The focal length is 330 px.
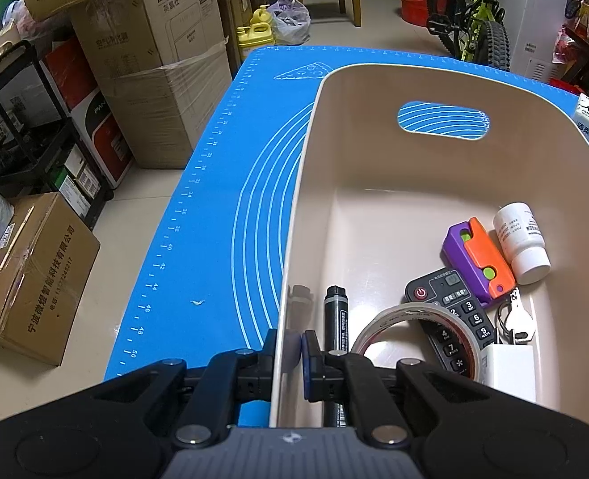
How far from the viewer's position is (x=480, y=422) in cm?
5.5

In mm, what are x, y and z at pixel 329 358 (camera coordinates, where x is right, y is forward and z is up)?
(11, 103, -38)

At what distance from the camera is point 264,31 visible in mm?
1197

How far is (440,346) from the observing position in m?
0.197

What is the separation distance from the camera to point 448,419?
0.058 m

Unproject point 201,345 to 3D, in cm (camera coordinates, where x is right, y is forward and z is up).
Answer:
(-6.8, 22.9, -7.7)

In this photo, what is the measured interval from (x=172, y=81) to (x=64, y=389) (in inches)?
33.05

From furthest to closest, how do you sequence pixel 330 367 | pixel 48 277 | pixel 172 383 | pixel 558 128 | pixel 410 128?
pixel 48 277 → pixel 410 128 → pixel 558 128 → pixel 330 367 → pixel 172 383

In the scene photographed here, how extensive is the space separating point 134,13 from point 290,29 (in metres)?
1.030

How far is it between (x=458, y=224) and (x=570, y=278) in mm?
105

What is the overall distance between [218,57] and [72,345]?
0.971 m

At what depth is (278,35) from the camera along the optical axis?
1.428m

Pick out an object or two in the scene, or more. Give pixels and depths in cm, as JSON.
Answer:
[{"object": "white bottle", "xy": [520, 243], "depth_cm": 22.0}, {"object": "beige bin", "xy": [449, 86], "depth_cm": 21.9}, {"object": "blue mat", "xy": [221, 216], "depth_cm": 29.6}, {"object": "tape roll", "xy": [400, 323], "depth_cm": 22.5}, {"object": "purple-and-orange toy", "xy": [478, 256], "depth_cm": 23.0}, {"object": "black marker", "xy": [336, 314], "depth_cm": 21.8}]

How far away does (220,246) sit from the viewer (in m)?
0.277

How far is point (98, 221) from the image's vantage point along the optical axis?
938mm

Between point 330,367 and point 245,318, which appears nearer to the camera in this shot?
point 330,367

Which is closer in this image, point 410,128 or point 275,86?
point 410,128

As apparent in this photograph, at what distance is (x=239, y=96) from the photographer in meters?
0.415
